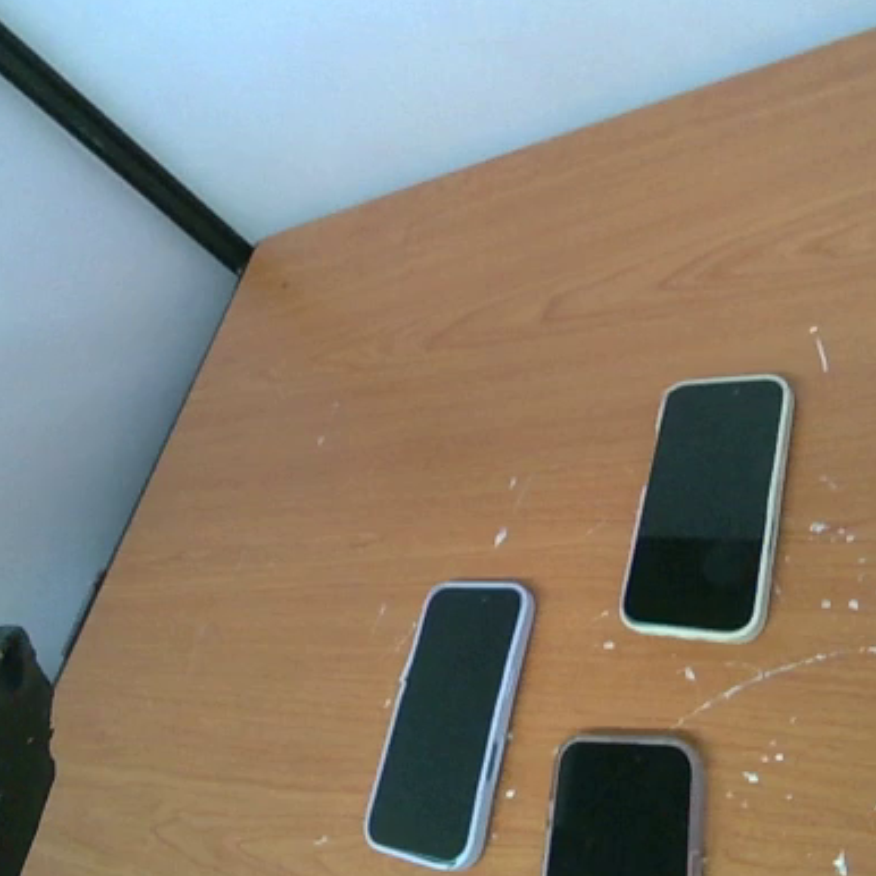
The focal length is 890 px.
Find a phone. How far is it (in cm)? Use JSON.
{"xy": [430, 806], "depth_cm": 46.6}
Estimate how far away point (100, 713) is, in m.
0.68
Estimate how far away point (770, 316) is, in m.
0.53
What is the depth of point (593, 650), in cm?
47.5
